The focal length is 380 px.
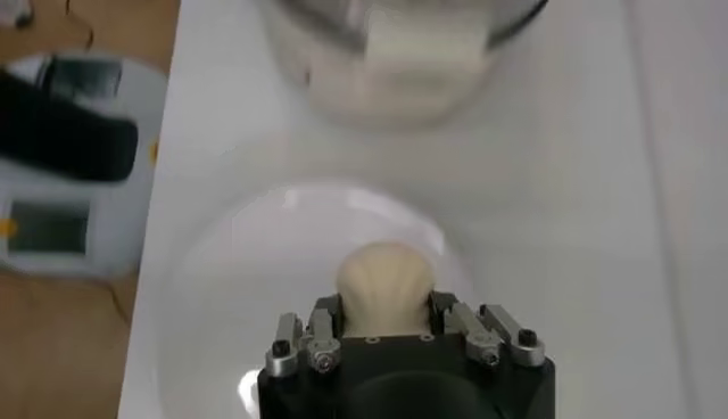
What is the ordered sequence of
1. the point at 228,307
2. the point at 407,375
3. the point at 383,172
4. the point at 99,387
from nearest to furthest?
the point at 407,375 → the point at 228,307 → the point at 383,172 → the point at 99,387

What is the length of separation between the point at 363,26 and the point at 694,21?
0.507 meters

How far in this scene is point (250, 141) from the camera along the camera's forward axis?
408 mm

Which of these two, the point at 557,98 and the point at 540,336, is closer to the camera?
the point at 540,336

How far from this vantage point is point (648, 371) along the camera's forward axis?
1.282ft

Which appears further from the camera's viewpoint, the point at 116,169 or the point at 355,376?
the point at 116,169

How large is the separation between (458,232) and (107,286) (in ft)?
3.609

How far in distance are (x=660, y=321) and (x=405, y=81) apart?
0.379 metres

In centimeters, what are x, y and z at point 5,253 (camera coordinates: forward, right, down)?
(85.7, -83.0, 9.0)

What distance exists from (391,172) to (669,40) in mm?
406

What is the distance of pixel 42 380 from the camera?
102.9cm

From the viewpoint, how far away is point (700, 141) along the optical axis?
1.492 ft

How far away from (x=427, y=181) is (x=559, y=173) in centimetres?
15.7

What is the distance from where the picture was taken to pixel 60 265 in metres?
0.873

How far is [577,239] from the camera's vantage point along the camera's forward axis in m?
0.419

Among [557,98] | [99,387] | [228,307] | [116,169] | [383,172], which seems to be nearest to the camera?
[228,307]

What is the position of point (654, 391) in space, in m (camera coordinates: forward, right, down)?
(0.387, 0.296, 0.183)

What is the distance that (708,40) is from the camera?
0.489 m

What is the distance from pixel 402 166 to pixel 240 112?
188mm

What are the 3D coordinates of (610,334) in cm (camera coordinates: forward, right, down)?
(39.7, 25.7, 12.7)

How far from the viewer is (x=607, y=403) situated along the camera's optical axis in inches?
14.95

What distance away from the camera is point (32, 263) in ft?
2.838

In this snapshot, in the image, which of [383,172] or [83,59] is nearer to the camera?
[383,172]
